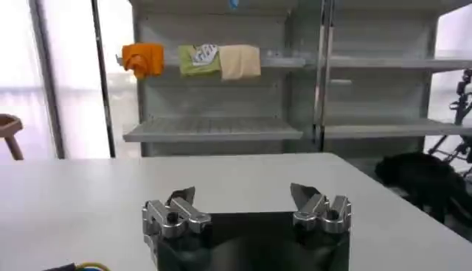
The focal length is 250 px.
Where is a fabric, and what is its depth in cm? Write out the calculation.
Location: (240, 57)
Edge pixels: (221, 63), (260, 60)
Size in the image = √((260 - 221)² + (63 - 60)²) = 39 px
Physical size ≈ 18.7 cm
Depth = focal length · physical size / size in the image = 250 · 18.7 / 39 = 119.9 cm
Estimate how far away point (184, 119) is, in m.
1.527
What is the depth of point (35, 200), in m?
0.444
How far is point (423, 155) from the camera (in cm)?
139.8
